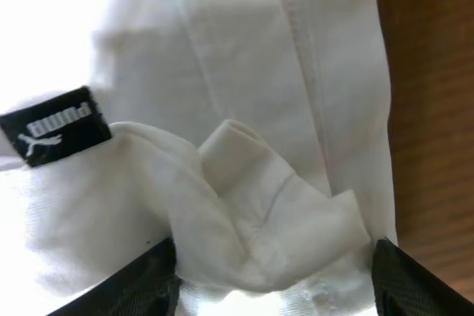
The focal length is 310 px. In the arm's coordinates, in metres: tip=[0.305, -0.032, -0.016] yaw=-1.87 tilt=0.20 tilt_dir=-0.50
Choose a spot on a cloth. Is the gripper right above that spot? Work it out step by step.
Cloth: pixel (96, 204)
Spot straight below the gripper: (275, 264)
Offset right in the picture: about -0.050 m
Offset up in the picture: about 0.021 m
Picture right, in the arm's axes = (cos(yaw), sin(yaw)) = (cos(-1.87), sin(-1.87)) = (-0.295, -0.956)
Picture up, in the arm's axes = (-sin(yaw), cos(yaw)) = (0.956, -0.295)
Move = offset right * picture right + offset up * picture up = -0.050 * (-0.295, -0.956) + 0.021 * (0.956, -0.295) = (0.035, 0.042) m
New position = tip + move = (0.305, -0.032) + (0.035, 0.042) = (0.340, 0.010) m
Length of the move = sqrt(0.035^2 + 0.042^2) = 0.055 m
Lined up (within 0.02 m)? 0.055 >= 0.02, so no
